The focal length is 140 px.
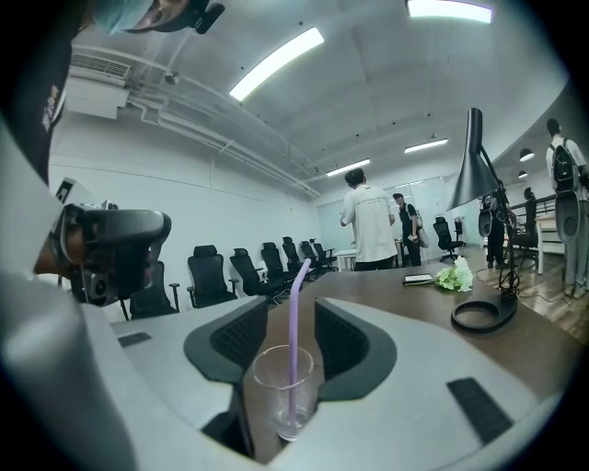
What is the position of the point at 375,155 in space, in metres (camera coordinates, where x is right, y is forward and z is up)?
(2.665, 3.804, 2.503)

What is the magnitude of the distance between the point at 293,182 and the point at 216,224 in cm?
233.7

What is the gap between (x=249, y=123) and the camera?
2.47 metres

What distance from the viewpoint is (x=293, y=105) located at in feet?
7.33

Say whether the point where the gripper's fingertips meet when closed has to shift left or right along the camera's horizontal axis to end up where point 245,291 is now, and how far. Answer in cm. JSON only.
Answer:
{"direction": "left", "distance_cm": 76.6}

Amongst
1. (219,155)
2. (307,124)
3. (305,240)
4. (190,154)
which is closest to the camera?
(190,154)

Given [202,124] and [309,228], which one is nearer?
[202,124]

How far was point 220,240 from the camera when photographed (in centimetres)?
223.1

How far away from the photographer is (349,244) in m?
4.42

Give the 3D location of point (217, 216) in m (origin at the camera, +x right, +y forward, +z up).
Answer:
(-1.341, 2.251, 0.282)

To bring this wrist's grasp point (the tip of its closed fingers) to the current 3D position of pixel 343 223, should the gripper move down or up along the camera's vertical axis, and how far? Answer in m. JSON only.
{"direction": "up", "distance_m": 0.147}

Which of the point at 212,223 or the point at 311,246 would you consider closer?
the point at 212,223

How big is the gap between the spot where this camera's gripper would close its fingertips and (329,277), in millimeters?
896

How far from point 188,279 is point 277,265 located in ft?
5.80

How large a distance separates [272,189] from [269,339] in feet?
11.69

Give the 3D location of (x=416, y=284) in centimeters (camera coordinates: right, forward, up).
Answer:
(55.0, 48.3, -23.5)

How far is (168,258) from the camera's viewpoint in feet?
4.97

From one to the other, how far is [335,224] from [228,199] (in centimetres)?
353.6

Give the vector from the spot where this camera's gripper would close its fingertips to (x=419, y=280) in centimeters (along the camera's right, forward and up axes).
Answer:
(58.5, 38.8, -16.7)

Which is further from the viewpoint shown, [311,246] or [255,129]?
[311,246]

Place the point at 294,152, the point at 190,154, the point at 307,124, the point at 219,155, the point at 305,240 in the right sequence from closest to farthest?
the point at 190,154 → the point at 219,155 → the point at 307,124 → the point at 294,152 → the point at 305,240

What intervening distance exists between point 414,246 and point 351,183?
7.025 feet

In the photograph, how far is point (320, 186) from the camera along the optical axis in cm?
508.8

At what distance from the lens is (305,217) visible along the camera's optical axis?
4.64 metres

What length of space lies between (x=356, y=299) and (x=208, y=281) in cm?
197.3

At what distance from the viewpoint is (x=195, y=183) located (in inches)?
77.39

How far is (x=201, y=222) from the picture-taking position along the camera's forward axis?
78.46 inches
